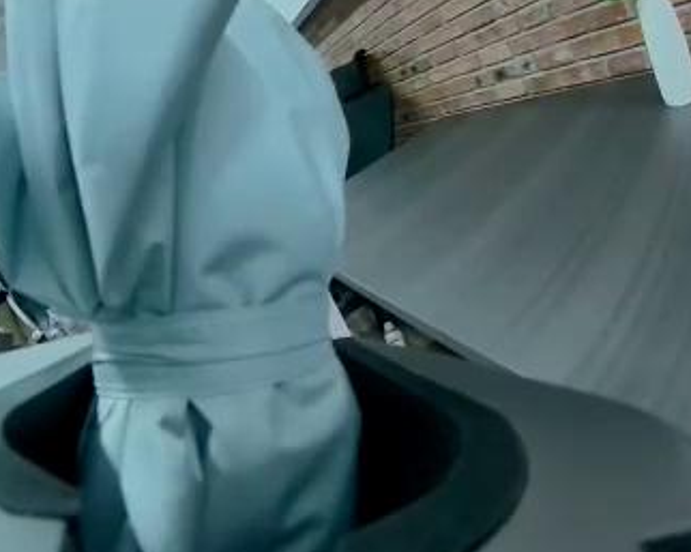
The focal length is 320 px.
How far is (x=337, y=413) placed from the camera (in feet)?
0.30

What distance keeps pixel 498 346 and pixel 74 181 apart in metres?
0.37

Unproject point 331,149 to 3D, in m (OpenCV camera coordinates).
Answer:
(-0.003, -0.037, 0.093)

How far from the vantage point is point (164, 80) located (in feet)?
0.16

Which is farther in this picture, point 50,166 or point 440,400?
point 440,400

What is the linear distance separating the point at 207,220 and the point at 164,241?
0.45 inches

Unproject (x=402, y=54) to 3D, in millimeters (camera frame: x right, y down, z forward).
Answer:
(279, -833, 1124)

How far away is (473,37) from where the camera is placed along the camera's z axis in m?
0.88

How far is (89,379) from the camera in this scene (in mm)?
72

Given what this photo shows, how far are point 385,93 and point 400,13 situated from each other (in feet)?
1.01

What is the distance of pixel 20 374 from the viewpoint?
0.184 feet

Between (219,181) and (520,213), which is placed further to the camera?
(520,213)

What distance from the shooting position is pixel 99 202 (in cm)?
5.3

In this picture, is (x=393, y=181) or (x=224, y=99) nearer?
(x=224, y=99)

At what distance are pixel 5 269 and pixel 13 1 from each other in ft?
0.21

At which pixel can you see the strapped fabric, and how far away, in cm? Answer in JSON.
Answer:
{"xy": [189, 286], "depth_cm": 7.1}

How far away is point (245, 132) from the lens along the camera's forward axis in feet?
0.24

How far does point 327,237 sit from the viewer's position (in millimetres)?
93
